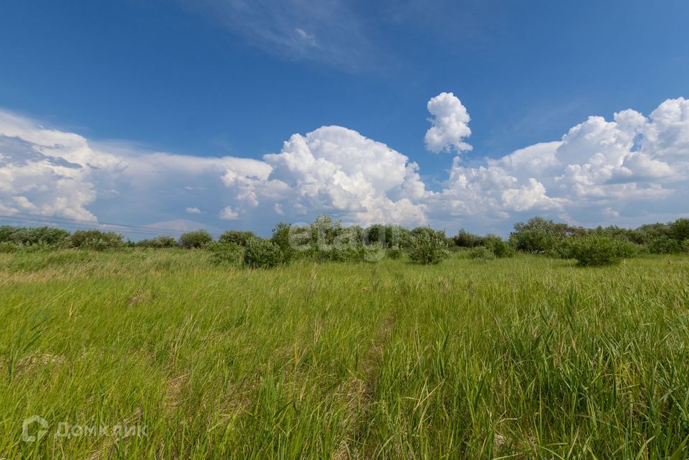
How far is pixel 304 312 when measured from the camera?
3.80 metres

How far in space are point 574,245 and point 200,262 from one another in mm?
18692

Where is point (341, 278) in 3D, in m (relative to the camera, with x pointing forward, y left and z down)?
(7.45, 0.08, 1.40)

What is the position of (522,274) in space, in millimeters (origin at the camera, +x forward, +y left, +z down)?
(5816, -3982, 1018)

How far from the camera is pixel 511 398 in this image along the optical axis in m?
1.64

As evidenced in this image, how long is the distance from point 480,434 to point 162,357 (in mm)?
2610

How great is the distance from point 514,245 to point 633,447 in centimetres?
2905

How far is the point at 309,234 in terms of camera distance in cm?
1757

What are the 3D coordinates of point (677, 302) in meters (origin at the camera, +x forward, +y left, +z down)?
(3.02, -3.87, 0.85)

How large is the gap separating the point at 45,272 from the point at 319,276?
8223 millimetres

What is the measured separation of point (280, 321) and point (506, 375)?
8.03 ft

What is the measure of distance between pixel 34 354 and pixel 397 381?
3.04 m

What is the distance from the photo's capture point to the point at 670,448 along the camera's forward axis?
4.12 ft

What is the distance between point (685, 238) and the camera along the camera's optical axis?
63.3 ft

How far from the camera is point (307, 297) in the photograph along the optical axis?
4558mm

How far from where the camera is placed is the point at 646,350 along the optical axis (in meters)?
1.79

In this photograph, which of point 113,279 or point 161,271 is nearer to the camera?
point 113,279

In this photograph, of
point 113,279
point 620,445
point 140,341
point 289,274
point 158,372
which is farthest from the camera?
point 289,274

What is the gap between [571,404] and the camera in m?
1.52

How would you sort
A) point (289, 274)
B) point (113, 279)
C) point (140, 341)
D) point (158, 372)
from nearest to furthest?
1. point (158, 372)
2. point (140, 341)
3. point (113, 279)
4. point (289, 274)

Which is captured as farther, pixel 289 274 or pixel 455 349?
pixel 289 274

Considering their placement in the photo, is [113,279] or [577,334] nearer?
[577,334]

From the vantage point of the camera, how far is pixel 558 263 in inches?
534
